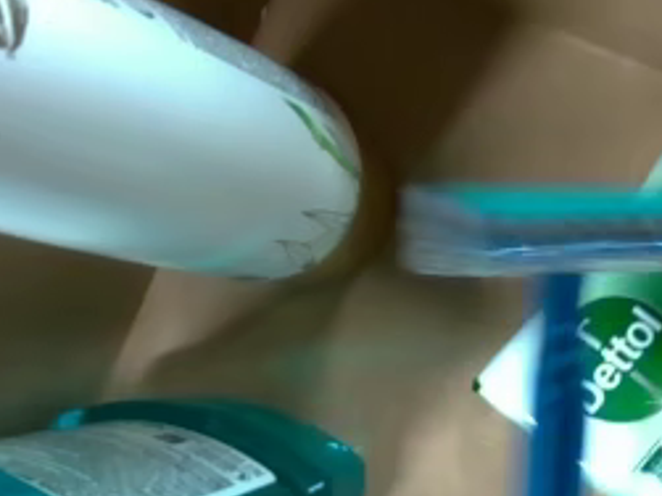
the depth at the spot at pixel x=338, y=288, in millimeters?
228

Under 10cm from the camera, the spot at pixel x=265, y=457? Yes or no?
No.

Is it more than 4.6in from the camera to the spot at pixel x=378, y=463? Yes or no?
Yes.

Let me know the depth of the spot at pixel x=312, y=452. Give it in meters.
0.207

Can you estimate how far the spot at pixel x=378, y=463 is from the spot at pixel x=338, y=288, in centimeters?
4.6

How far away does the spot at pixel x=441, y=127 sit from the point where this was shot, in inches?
8.7

